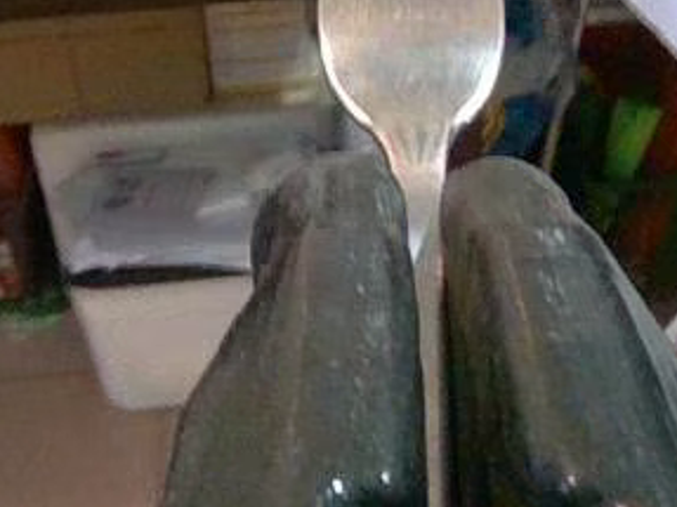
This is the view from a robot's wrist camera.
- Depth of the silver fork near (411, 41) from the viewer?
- 11.5 cm.
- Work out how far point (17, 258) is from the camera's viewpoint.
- 133.8 cm.
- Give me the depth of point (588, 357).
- 6.5 cm.
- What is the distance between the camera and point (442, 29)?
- 11.5 cm.
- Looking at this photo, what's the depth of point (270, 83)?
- 125.7 cm.
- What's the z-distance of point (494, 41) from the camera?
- 11.4 cm.
